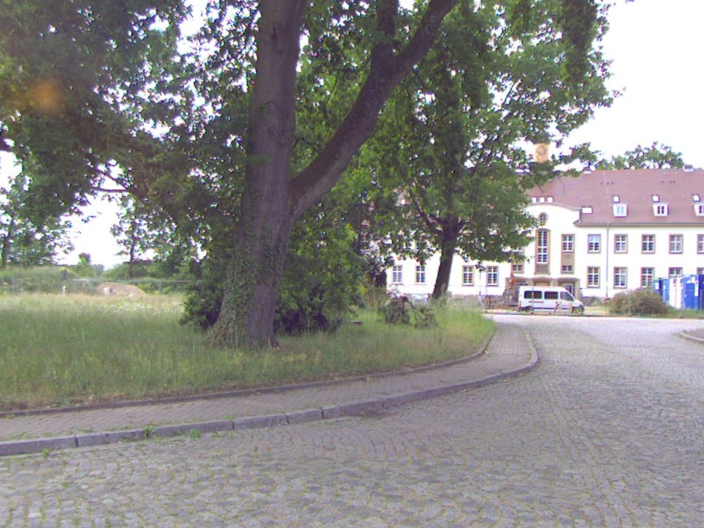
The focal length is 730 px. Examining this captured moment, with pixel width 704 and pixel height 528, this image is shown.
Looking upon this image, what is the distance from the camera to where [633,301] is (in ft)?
187

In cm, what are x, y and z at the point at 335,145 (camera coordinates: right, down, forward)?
(-38, -239, 1541)

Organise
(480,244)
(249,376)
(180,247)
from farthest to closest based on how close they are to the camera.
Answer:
1. (480,244)
2. (180,247)
3. (249,376)

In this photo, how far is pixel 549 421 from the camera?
9.03 metres

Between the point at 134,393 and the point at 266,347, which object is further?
the point at 266,347

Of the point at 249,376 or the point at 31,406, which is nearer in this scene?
the point at 31,406

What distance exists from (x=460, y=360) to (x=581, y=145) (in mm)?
24999

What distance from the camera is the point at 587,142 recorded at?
37.4 metres

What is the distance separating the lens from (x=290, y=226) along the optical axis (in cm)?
1809

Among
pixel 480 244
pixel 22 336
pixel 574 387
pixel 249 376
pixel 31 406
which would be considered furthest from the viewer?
pixel 480 244

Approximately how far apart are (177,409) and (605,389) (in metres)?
6.96

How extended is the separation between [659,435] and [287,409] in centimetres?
438

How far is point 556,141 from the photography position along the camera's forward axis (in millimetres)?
41632

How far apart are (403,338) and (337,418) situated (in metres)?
9.26

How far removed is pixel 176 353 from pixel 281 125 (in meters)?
4.92

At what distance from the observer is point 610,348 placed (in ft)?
68.2

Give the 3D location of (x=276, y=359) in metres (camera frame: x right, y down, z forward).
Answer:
(-1.29, 1.53, 12.15)

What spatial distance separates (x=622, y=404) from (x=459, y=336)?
9379 mm

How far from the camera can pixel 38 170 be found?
849cm

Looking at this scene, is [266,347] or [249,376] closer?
[249,376]

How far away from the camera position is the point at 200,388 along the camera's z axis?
33.3 feet

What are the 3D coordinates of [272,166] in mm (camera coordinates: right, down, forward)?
(-1571, -1804, 14145)

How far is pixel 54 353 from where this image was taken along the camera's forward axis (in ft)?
38.6
